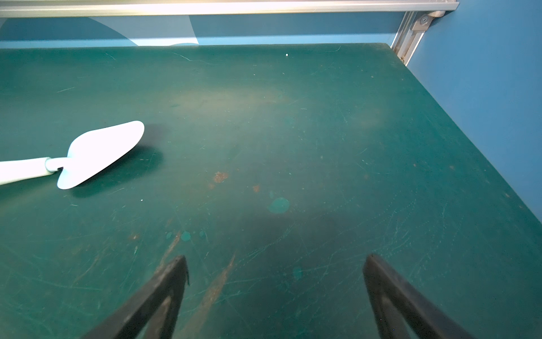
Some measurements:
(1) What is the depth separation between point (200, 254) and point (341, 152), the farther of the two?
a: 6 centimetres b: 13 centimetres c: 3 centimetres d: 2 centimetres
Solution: a: 6 centimetres
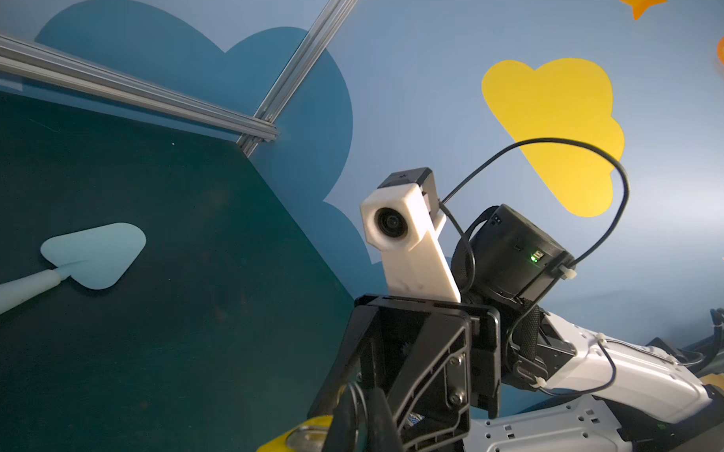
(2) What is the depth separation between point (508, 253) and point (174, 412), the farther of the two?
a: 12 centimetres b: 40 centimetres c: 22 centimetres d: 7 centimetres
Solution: d: 7 centimetres
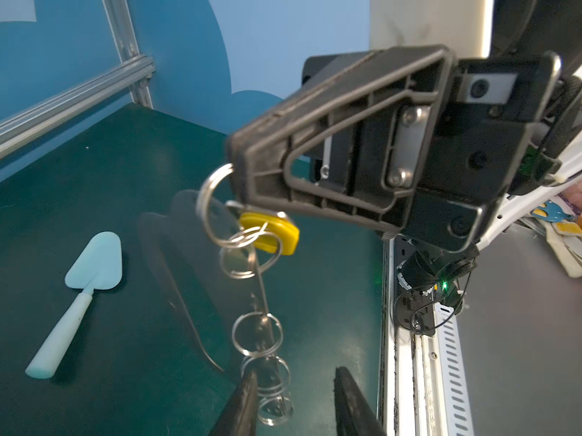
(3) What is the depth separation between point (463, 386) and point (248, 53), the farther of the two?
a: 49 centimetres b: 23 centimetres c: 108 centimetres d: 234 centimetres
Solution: b: 23 centimetres
